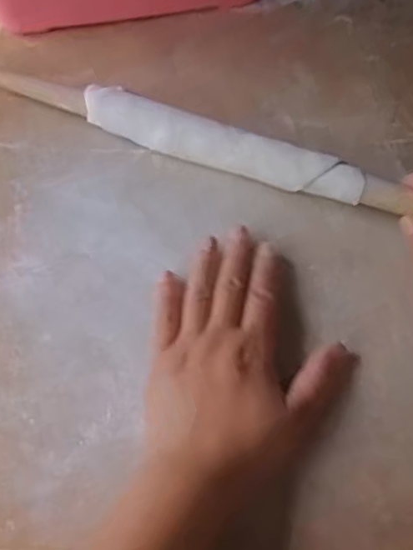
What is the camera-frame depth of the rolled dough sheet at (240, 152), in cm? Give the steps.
Edge pixels: (84, 101), (363, 192)
Physical span parallel to the image plane ≈ 20.4 cm
Span in pixels = √((363 - 84)² + (192 - 101)²) = 293 px
Focal length ≈ 640 px
Depth = focal length × physical span / span in pixels = 640 × 20.4 / 293 = 44.6 cm
